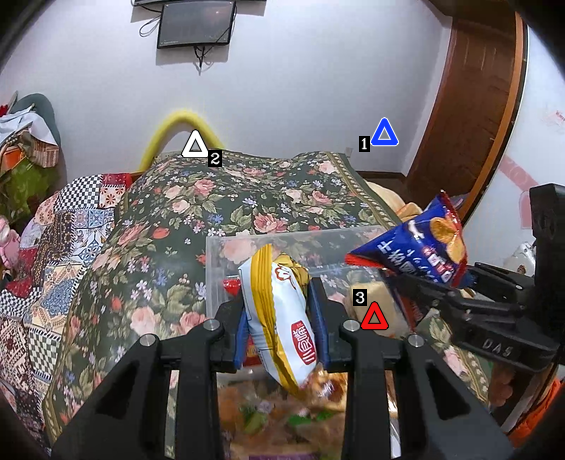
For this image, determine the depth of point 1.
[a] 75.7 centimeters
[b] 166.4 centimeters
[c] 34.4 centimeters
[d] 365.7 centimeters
b

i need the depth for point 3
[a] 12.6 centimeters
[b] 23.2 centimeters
b

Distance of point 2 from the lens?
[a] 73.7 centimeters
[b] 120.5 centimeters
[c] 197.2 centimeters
b

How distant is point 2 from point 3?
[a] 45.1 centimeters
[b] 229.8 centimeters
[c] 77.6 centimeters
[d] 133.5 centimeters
d

